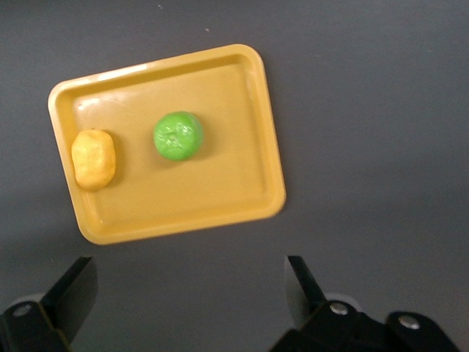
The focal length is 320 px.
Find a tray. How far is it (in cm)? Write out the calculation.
Position in the image: (230, 184)
Edges: (64, 168), (273, 126)
Span in the image = √((273 - 64)² + (168 - 126)²) = 213 px
Actual span ≈ 31.6 cm
Distance = focal length × actual span / span in the image = 320 × 31.6 / 213 = 47.5 cm
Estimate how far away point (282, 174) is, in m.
0.498
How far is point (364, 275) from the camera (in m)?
0.514
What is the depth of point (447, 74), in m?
0.470
